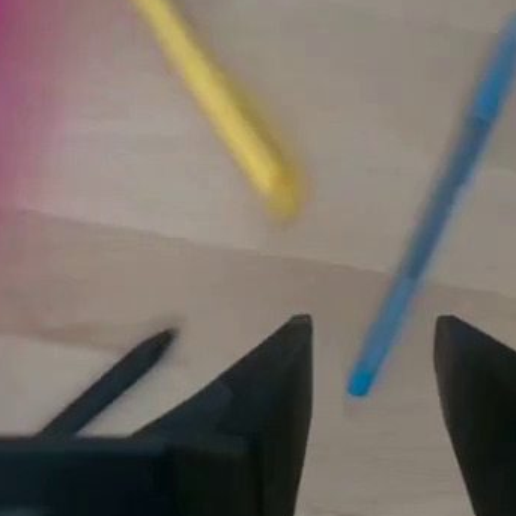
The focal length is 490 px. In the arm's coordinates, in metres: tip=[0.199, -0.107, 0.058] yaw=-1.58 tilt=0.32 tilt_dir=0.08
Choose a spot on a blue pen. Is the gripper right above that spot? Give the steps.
Blue pen: at (418, 256)
Spot straight below the gripper: (364, 293)
Gap right in the picture ≈ 0.020 m
Gap up in the picture ≈ 0.013 m
Picture right, in the arm's axes = (cos(yaw), sin(yaw)) = (cos(-1.58), sin(-1.58)) = (-0.009, -1.000)
Picture up, in the arm's axes = (-sin(yaw), cos(yaw)) = (1.000, -0.009)
Move = gap right × picture right + gap up × picture up = 0.020 × (-0.009, -1.000) + 0.013 × (1.000, -0.009) = (0.013, -0.020) m
Goal = tip + move = (0.199, -0.107) + (0.013, -0.020) = (0.212, -0.127) m
Distance to move = √(0.013² + (-0.020)²) = 0.024 m
Lined up (within 0.02 m)? 0.024 ≥ 0.02, so no
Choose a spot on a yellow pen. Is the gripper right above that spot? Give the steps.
Yellow pen: at (217, 97)
Spot straight below the gripper: (364, 293)
Gap right in the picture ≈ -0.053 m
Gap up in the picture ≈ 0.071 m
Picture right, in the arm's axes = (cos(yaw), sin(yaw)) = (cos(-1.58), sin(-1.58)) = (-0.009, -1.000)
Picture up, in the arm's axes = (-sin(yaw), cos(yaw)) = (1.000, -0.009)
Move = gap right × picture right + gap up × picture up = -0.053 × (-0.009, -1.000) + 0.071 × (1.000, -0.009) = (0.071, 0.052) m
Goal = tip + move = (0.199, -0.107) + (0.071, 0.052) = (0.270, -0.055) m
Distance to move = √(0.071² + 0.052²) = 0.088 m
Lined up (within 0.02 m)? 0.088 ≥ 0.02, so no
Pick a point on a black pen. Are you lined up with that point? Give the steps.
Black pen: at (113, 384)
Spot straight below the gripper: (364, 293)
Gap right in the picture ≈ -0.094 m
Gap up in the picture ≈ -0.036 m
Picture right, in the arm's axes = (cos(yaw), sin(yaw)) = (cos(-1.58), sin(-1.58)) = (-0.009, -1.000)
Picture up, in the arm's axes = (-sin(yaw), cos(yaw)) = (1.000, -0.009)
Move = gap right × picture right + gap up × picture up = -0.094 × (-0.009, -1.000) + (-0.036) × (1.000, -0.009) = (-0.035, 0.094) m
Goal = tip + move = (0.199, -0.107) + (-0.035, 0.094) = (0.164, -0.013) m
Distance to move = √((-0.035)² + 0.094²) = 0.100 m
Lined up (within 0.02 m)? 0.100 ≥ 0.02, so no
